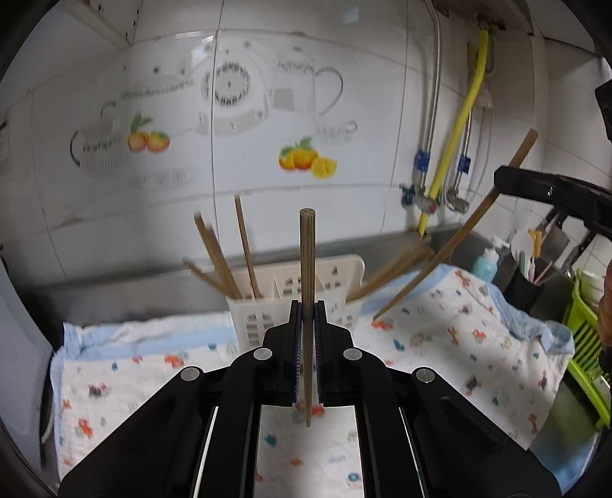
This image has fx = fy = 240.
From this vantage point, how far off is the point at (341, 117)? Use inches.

The depth is 13.3 inches.

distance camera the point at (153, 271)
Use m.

Maybe 0.329 meters.

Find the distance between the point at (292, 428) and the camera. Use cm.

24.5 centimeters from the camera.

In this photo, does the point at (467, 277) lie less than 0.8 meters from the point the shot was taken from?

yes

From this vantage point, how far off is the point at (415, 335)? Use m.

That's 0.395 meters.

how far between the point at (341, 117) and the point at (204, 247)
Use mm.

It comes to 308 millimeters.

